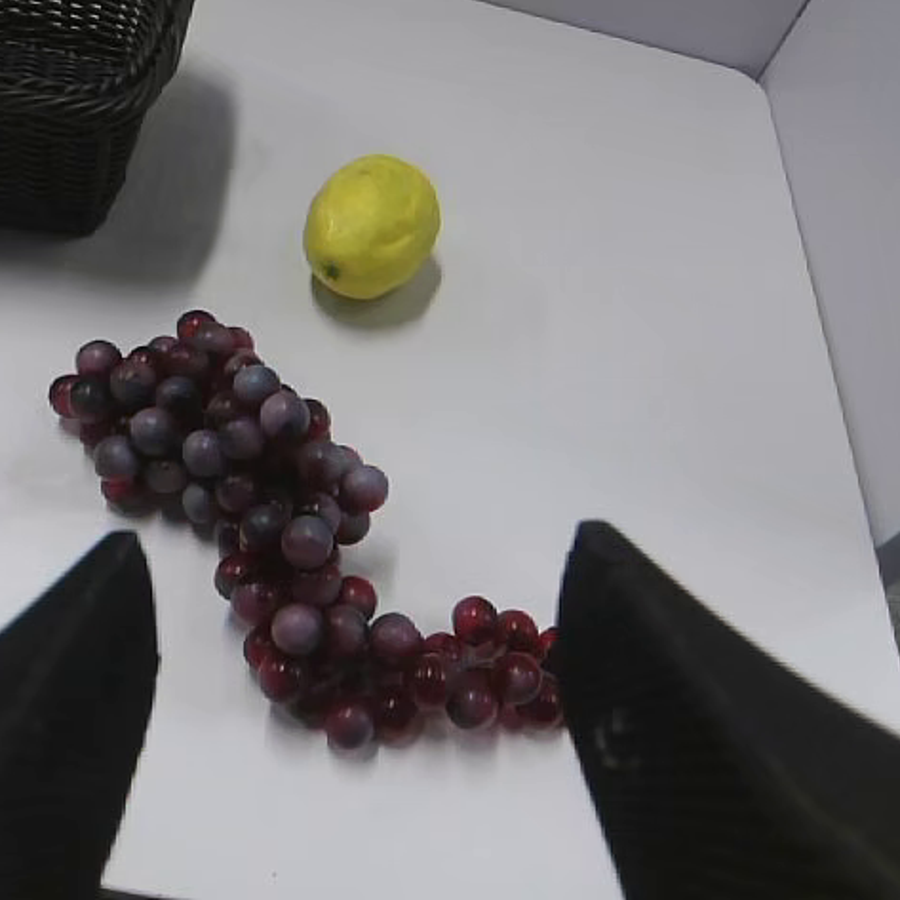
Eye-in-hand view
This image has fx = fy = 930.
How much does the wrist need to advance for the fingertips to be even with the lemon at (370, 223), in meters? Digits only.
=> 0.304
